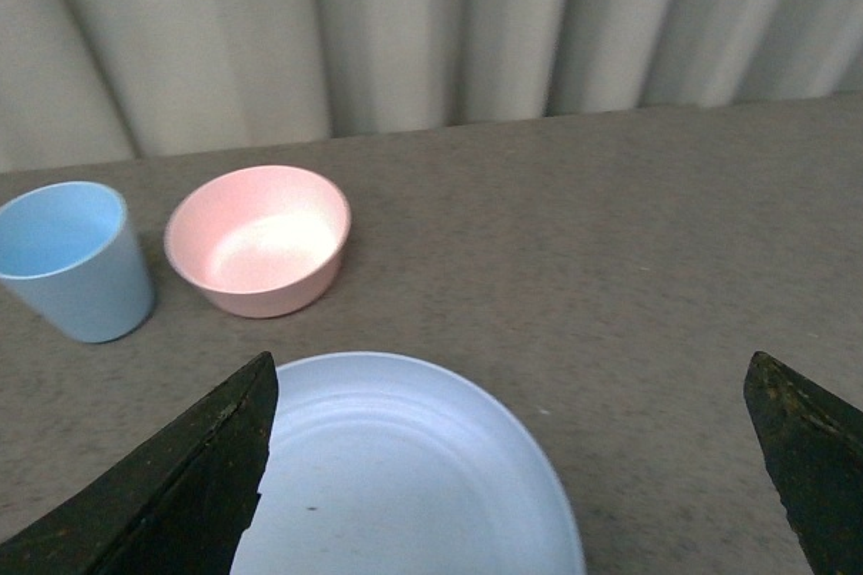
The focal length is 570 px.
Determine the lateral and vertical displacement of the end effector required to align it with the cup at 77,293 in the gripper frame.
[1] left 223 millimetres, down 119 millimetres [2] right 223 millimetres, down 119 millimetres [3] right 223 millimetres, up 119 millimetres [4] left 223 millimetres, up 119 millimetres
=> 1
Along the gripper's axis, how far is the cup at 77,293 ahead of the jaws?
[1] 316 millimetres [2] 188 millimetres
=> 2
